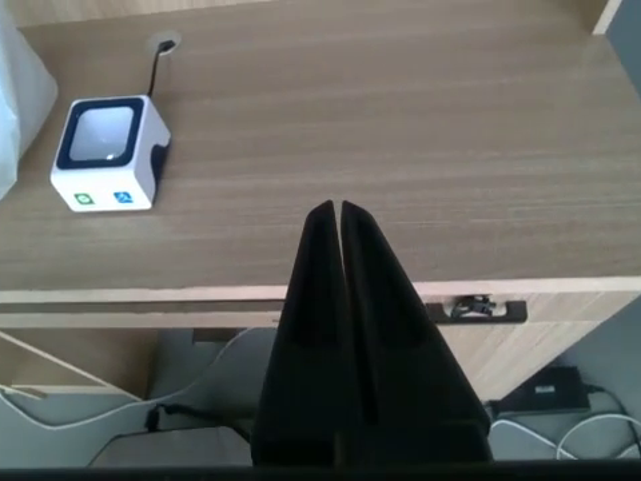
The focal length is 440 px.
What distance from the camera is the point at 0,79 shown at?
46.7 centimetres

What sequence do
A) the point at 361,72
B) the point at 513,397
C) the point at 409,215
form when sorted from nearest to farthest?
the point at 409,215 → the point at 361,72 → the point at 513,397

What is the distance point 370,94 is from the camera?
21.42 inches

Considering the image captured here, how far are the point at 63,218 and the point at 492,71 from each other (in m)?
0.539

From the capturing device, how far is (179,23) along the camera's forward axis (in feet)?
2.169

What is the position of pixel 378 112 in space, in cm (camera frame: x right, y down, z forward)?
(6.9, -15.3, 52.6)

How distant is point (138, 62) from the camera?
24.39 inches

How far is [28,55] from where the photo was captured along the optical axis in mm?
534

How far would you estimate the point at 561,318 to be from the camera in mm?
523

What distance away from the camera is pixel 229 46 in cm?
61.9

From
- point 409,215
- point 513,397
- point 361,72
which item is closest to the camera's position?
point 409,215

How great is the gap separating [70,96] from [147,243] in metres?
0.300

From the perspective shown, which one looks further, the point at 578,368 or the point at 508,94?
the point at 578,368

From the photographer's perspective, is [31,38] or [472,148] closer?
[472,148]

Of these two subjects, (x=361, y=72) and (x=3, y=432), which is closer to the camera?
(x=361, y=72)

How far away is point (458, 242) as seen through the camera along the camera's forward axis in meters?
0.428

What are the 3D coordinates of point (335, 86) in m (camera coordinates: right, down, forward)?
(0.020, -0.196, 0.556)

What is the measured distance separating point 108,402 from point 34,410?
20.9 cm

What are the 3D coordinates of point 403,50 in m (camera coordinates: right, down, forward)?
(0.111, -0.253, 0.584)

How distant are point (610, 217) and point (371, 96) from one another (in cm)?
28.7

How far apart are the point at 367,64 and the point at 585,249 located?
13.35 inches

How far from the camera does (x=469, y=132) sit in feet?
1.640

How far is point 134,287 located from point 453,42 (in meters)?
0.500
